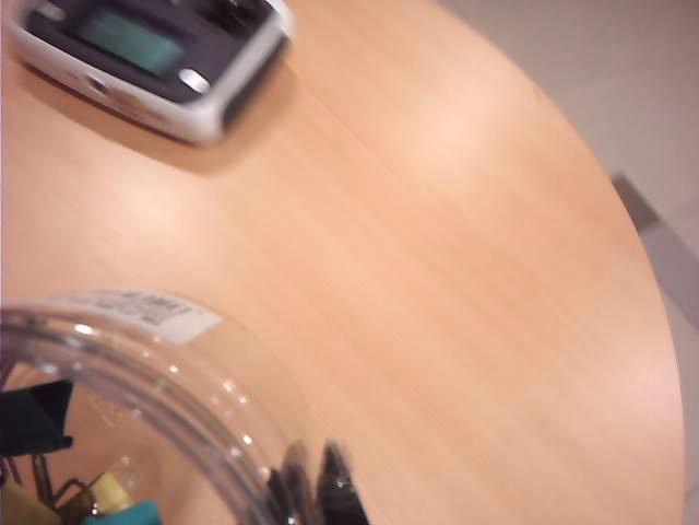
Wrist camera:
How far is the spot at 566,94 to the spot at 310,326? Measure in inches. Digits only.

71.2

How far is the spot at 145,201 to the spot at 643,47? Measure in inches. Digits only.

95.1

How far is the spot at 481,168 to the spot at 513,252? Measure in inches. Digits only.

3.3

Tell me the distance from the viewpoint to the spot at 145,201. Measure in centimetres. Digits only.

34.2

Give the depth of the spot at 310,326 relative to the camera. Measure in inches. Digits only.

12.8

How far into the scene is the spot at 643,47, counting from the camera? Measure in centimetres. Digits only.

212.7

